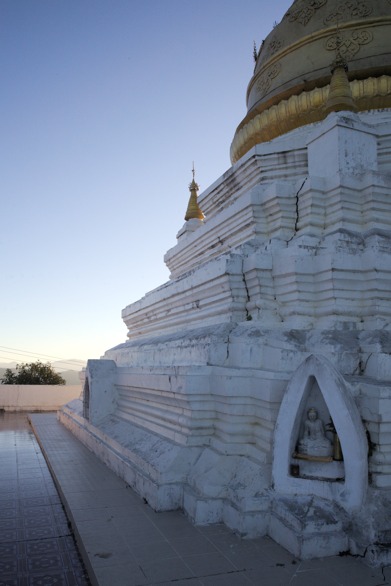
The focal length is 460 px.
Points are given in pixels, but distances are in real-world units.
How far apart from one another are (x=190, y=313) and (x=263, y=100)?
506 centimetres

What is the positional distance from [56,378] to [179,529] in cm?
1630

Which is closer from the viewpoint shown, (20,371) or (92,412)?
(92,412)

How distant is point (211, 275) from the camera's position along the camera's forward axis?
631 centimetres

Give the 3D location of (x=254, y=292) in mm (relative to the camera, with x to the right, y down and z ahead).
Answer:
(732, -5, 5806)

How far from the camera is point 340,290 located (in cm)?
524

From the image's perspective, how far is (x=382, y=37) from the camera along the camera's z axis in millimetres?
8372

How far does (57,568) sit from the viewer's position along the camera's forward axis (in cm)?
367

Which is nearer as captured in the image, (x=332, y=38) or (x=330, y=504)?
(x=330, y=504)

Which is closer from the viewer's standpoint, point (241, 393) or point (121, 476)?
point (241, 393)

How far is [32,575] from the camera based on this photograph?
3.55 metres

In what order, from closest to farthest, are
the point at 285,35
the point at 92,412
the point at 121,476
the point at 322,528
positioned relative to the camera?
the point at 322,528, the point at 121,476, the point at 92,412, the point at 285,35

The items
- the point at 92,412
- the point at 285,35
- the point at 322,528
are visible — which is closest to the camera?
the point at 322,528

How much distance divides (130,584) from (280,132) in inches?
313

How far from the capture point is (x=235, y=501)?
13.8ft

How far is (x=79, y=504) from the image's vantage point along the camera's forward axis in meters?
4.86

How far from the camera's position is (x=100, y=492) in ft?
17.3

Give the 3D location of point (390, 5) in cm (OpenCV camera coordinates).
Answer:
(363, -535, 868)

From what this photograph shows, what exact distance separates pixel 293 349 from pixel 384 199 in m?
2.29

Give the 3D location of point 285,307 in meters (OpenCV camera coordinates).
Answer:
(1.09, 0.18, 5.61)

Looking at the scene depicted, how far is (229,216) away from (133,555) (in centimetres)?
484

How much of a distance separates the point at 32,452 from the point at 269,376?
17.9 ft

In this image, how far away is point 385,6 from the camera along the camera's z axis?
865 cm
